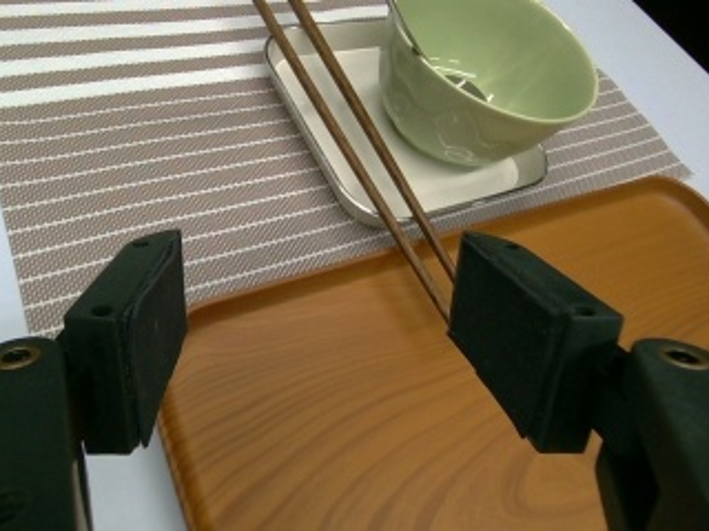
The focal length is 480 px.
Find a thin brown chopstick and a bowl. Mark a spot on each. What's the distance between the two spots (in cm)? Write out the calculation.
Thin brown chopstick: pixel (437, 299), depth ~ 22.2 cm
Bowl: pixel (497, 87), depth ~ 31.4 cm
Difference across the image ~ 14.9 cm
Depth difference = 31.4 - 22.2 = 9.2 cm
Distance = sqrt(difference across the image**2 + depth difference**2) = sqrt(14.9**2 + 9.2**2) = 17.5 cm
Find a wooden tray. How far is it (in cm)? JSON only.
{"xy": [337, 428], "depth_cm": 20.2}
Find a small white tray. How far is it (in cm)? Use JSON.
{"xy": [450, 186], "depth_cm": 28.7}
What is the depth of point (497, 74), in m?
0.312
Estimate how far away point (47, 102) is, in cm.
25.1
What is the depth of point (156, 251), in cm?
9.3
